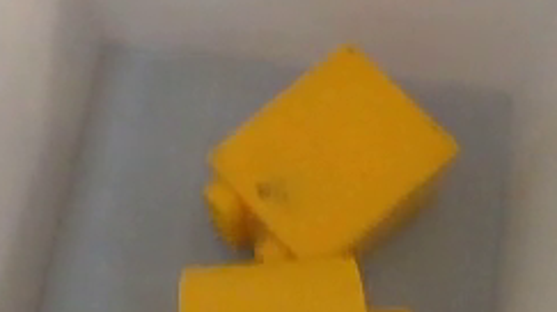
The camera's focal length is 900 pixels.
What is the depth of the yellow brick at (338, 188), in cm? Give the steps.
Physical size ≈ 3.4 cm
Endpoints: (266, 104), (378, 235)
Apparent size = √((378 - 266)² + (235 - 104)²) = 172 px
Distance from the camera = focal length × physical size / apparent size = 900 × 3.4 / 172 = 17.8 cm
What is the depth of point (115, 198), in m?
0.210
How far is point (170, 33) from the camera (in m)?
0.212
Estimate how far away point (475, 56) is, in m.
0.190
